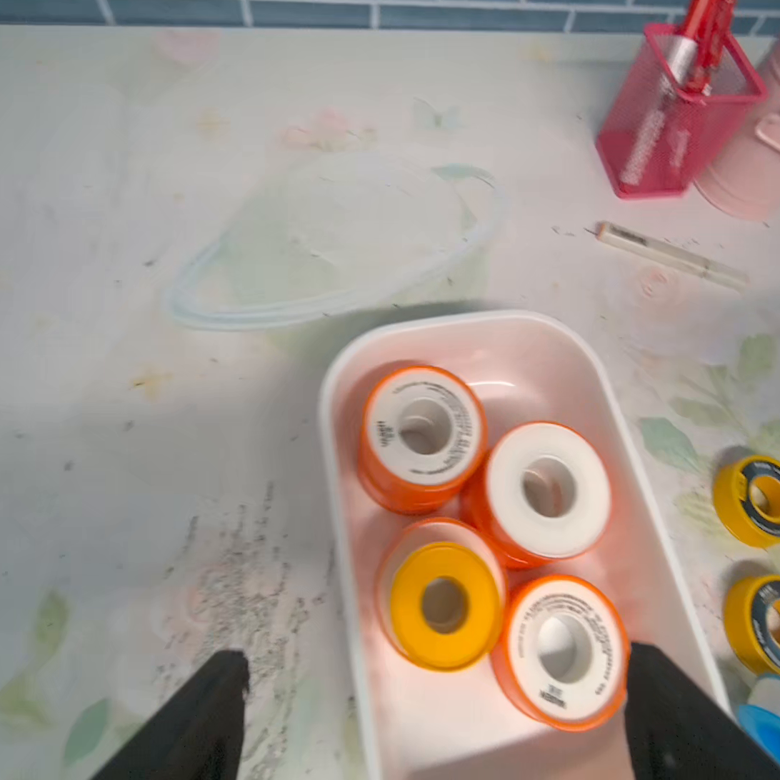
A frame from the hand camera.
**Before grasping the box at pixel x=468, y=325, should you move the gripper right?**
yes

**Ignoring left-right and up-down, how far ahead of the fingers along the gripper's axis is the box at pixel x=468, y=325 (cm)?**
20.7

